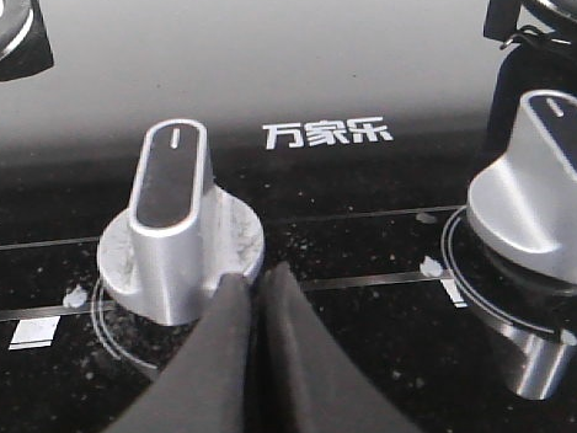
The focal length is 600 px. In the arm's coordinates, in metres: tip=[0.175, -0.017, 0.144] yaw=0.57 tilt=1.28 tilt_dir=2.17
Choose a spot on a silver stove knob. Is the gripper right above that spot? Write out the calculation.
Silver stove knob: at (176, 225)
Where the gripper would land: (264, 428)
Offset right in the image ≈ -0.017 m
Offset up in the image ≈ 0.023 m
Image right, in the arm's axes = (cos(yaw), sin(yaw)) = (cos(0.57), sin(0.57)) = (0.842, 0.540)
Image up, in the arm's axes = (-sin(yaw), cos(yaw)) = (-0.540, 0.842)
Move = offset right × image right + offset up × image up = -0.017 × (0.842, 0.540) + 0.023 × (-0.540, 0.842) = (-0.027, 0.010) m
New position = tip + move = (0.175, -0.017) + (-0.027, 0.010) = (0.148, -0.007) m
Distance to move = √((-0.027)² + 0.010²) = 0.029 m
Lined up (within 0.02 m)? 0.029 ≥ 0.02, so no
